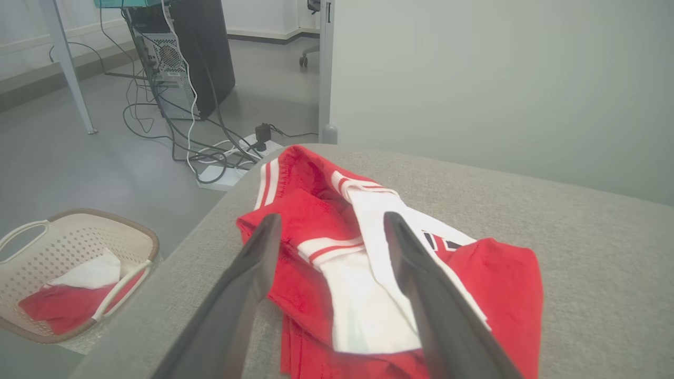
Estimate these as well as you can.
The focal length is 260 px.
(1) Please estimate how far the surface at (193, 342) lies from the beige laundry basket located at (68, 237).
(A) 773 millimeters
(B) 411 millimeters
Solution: A
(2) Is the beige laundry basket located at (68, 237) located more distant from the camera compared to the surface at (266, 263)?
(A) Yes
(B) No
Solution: A
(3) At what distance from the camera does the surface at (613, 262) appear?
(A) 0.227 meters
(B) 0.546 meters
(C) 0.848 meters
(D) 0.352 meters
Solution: A
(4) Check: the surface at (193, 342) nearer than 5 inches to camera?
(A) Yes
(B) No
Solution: A
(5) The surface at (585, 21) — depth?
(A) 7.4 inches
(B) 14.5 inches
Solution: B
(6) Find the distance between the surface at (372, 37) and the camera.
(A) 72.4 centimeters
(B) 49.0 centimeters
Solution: B
